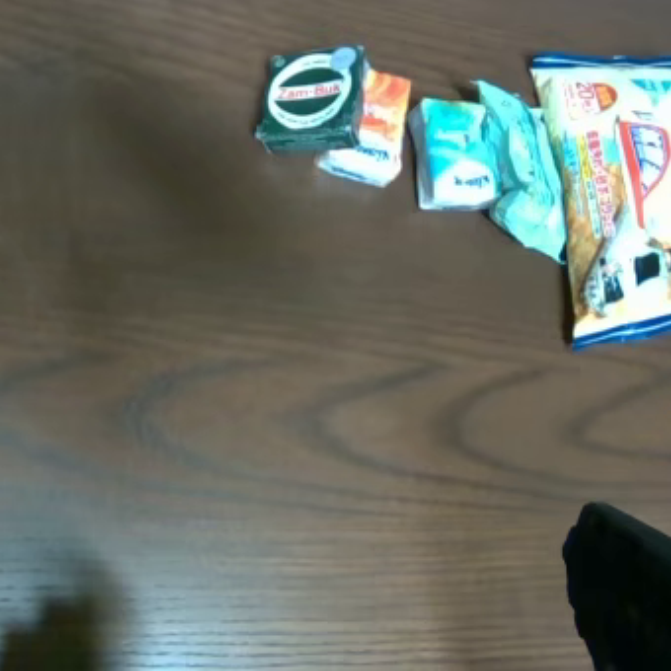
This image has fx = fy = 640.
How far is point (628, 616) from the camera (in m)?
0.08
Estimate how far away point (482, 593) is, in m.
0.40
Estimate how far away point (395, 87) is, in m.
0.43
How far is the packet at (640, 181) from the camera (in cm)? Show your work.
Actual size ≈ 20.6 cm
Endpoints: (622, 57), (663, 330)
Apparent size = √((663 − 622)² + (330 − 57)²) = 276 px
Distance = focal length × actual size / apparent size = 640 × 20.6 / 276 = 47.8 cm
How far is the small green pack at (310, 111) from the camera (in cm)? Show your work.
Actual size ≈ 6.6 cm
Endpoints: (310, 52), (310, 150)
Apparent size = 150 − 52 = 98 px
Distance = focal length × actual size / apparent size = 640 × 6.6 / 98 = 43.1 cm
